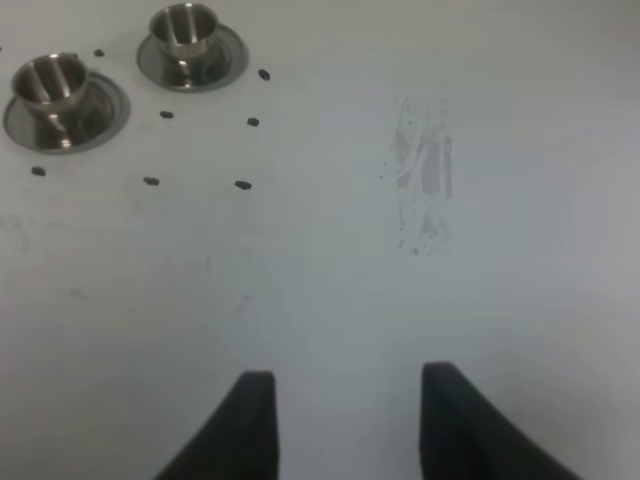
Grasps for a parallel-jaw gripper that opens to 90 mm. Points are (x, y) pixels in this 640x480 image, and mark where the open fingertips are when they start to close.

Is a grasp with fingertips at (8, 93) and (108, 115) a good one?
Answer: Yes

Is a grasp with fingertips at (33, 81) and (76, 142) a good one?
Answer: Yes

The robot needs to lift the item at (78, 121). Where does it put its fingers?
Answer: [[5, 129], [114, 93]]

